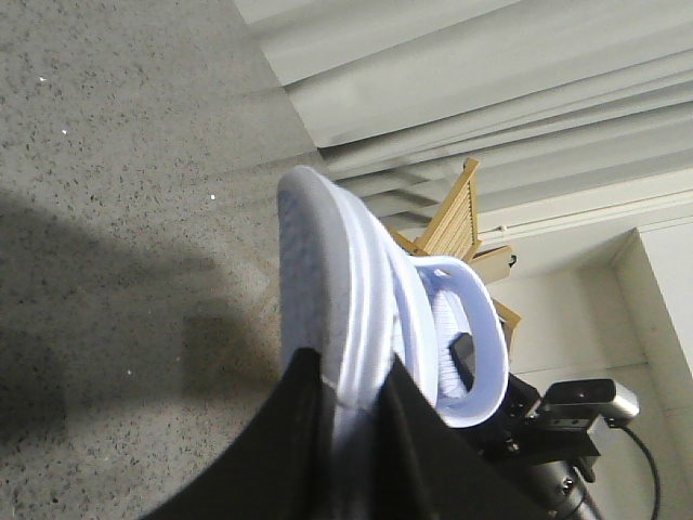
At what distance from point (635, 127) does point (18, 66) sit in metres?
1.07

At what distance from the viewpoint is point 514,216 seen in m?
1.37

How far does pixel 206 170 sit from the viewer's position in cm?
45.8

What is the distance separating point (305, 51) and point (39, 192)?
53.2cm

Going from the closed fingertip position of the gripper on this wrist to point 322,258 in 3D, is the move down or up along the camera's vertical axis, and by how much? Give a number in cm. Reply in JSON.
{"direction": "up", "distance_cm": 2.9}

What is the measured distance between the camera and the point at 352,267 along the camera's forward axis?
0.10 metres

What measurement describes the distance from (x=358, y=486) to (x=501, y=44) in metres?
0.80

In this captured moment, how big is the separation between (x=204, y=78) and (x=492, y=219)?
1.03 m

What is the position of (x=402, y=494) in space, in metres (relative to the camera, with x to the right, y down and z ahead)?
(0.008, 0.035, 0.074)

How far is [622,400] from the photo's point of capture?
0.41 meters

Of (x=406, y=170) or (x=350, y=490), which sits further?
(x=406, y=170)

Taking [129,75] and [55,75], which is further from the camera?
[129,75]

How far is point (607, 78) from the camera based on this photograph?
0.88 m

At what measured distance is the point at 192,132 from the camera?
0.44 meters

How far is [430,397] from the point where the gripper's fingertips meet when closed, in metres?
0.06

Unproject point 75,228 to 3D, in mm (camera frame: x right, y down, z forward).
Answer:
(-141, -5, 280)

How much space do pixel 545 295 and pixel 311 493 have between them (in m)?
1.96

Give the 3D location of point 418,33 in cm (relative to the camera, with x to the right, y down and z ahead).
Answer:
(9.6, -27.7, 72.5)

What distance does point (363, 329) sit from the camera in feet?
0.32

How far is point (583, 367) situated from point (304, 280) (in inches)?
75.30

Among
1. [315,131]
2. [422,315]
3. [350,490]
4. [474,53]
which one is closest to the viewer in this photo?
[350,490]

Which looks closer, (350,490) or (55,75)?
(350,490)

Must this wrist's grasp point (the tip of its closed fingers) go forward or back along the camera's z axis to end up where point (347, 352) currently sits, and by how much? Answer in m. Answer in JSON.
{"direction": "back", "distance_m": 0.022}

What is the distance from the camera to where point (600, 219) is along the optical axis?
1415 millimetres

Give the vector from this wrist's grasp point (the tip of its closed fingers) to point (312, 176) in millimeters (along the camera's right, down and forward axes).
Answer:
(-8, -49, 19)

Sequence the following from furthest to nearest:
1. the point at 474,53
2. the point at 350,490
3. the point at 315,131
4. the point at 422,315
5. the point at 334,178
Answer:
1. the point at 334,178
2. the point at 315,131
3. the point at 474,53
4. the point at 422,315
5. the point at 350,490

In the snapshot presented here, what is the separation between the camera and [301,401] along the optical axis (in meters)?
0.09
